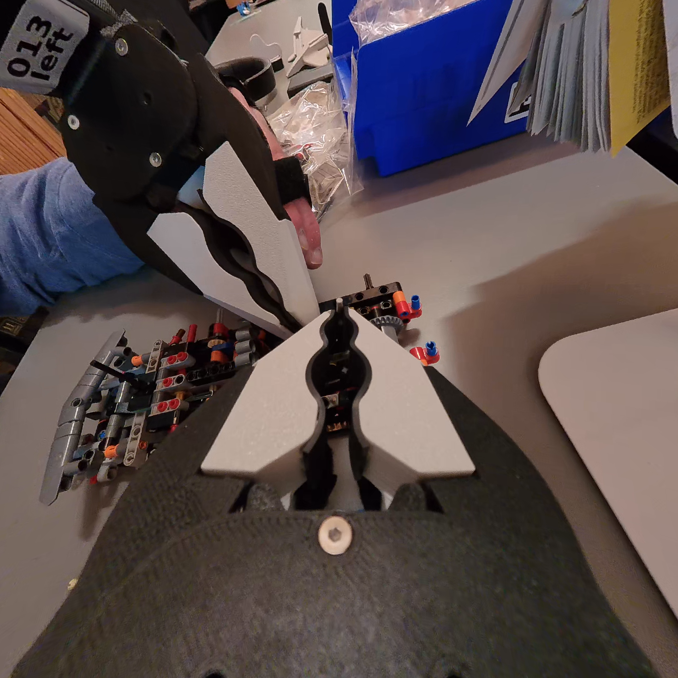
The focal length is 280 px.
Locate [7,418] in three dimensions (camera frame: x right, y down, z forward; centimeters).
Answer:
(-29.3, 7.1, 25.2)

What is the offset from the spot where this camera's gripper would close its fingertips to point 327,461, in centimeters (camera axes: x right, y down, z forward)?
(-0.7, 8.5, 1.0)

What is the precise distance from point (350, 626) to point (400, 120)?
0.308 meters

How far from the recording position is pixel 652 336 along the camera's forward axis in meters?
0.149

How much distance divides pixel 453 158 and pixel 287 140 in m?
0.176

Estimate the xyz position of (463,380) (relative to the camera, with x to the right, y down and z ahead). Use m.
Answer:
(0.073, 0.024, 0.167)

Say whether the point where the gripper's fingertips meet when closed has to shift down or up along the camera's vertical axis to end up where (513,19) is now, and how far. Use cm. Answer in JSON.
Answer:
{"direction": "up", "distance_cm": 8.0}

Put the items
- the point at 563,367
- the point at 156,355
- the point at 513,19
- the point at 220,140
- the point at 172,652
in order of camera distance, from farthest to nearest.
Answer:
the point at 156,355 → the point at 563,367 → the point at 220,140 → the point at 513,19 → the point at 172,652

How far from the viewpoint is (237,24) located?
1.009 meters

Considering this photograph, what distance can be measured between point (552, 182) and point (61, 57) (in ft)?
0.996

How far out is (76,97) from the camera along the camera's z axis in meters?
0.128

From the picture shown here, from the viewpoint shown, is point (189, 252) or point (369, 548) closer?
point (369, 548)

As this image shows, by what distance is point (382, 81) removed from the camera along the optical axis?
215 millimetres

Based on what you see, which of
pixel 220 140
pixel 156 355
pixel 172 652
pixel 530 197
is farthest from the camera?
pixel 530 197

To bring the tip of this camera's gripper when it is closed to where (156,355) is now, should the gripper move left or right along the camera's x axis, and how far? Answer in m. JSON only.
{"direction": "left", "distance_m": 0.129}

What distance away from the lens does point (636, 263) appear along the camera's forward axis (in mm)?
175

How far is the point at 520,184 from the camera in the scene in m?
0.235

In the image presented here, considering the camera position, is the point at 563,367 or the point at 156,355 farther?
the point at 156,355

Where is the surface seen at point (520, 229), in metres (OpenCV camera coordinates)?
(0.135, -0.082, 0.211)

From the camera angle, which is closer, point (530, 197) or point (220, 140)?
point (220, 140)

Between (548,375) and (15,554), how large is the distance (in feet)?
1.131

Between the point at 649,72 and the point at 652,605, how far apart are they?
0.717 feet

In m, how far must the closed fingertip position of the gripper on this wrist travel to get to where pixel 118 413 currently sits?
0.165

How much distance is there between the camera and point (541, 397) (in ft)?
0.497

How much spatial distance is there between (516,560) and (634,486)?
0.126 metres

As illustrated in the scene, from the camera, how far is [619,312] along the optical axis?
163 mm

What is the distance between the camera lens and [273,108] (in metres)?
0.477
